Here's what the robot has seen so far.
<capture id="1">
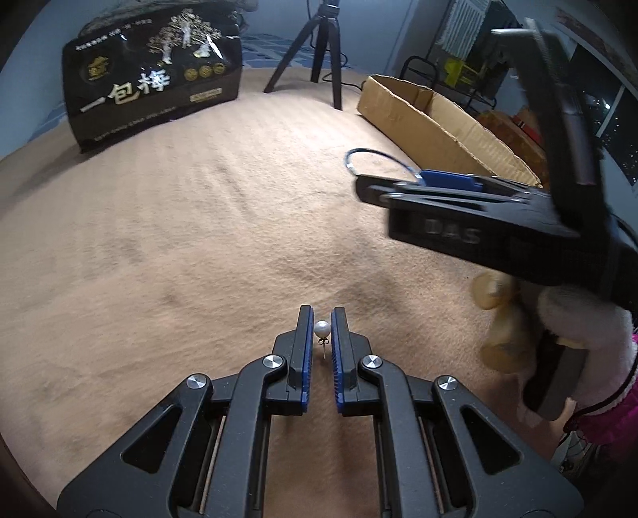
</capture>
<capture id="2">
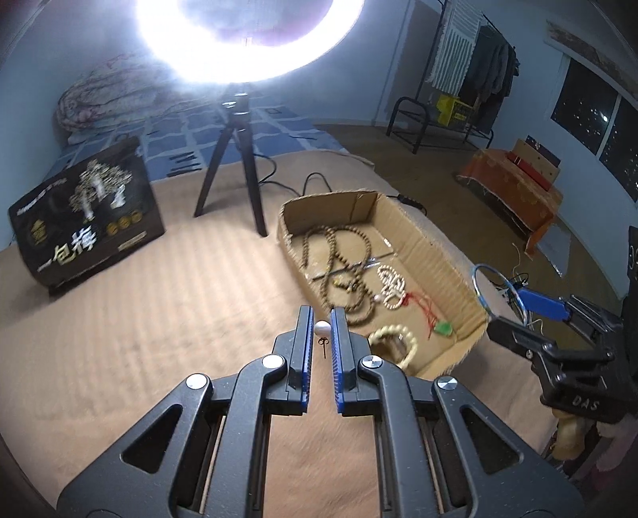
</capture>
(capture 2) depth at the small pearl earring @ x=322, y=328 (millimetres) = 130
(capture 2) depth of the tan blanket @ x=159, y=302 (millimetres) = 246
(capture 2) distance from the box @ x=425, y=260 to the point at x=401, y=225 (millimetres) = 64
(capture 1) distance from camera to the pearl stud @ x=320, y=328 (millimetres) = 125
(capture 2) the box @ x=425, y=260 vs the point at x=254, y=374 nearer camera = point at x=254, y=374
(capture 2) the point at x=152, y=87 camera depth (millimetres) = 618
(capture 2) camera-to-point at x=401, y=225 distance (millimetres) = 346
